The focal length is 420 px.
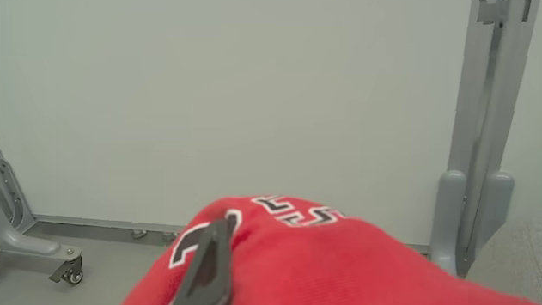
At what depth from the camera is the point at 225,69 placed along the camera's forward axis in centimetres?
73.5

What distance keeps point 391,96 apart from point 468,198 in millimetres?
218

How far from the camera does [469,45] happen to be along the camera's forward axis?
2.120 ft

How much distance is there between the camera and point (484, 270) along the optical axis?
0.458m

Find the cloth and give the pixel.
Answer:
[350, 302]

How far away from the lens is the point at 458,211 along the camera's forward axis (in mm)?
739

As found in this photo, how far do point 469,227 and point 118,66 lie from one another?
0.682 metres

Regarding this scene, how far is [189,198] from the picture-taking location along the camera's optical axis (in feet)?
2.862

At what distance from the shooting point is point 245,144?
0.790 metres

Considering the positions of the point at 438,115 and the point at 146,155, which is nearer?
the point at 438,115

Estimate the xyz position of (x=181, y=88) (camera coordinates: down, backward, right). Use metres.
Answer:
(-0.115, -0.768, -0.163)

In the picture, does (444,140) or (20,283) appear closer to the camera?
(444,140)

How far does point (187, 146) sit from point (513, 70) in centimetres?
54.0

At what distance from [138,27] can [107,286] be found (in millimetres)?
538

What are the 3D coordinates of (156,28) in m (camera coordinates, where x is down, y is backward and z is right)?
(-0.212, -0.730, -0.197)

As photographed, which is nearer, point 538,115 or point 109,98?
point 538,115

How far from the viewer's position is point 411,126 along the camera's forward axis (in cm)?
71.1

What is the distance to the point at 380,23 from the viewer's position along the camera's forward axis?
2.156ft
